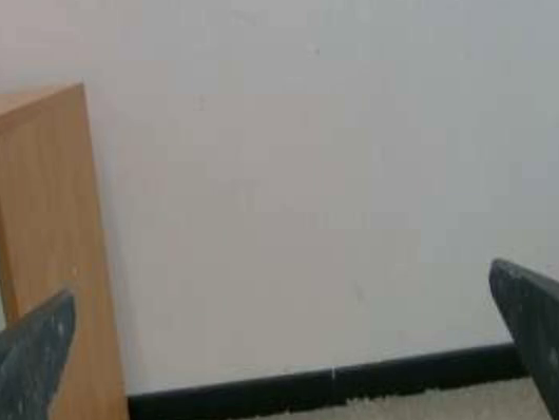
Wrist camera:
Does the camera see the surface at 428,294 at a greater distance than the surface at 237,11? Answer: Yes.
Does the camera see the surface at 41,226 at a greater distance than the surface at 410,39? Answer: No.
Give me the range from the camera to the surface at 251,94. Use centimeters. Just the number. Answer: 77.3
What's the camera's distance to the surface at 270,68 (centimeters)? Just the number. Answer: 76.9
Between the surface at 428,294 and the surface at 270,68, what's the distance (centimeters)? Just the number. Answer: 38.2
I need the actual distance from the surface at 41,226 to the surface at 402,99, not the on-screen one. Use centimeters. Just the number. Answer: 53.4
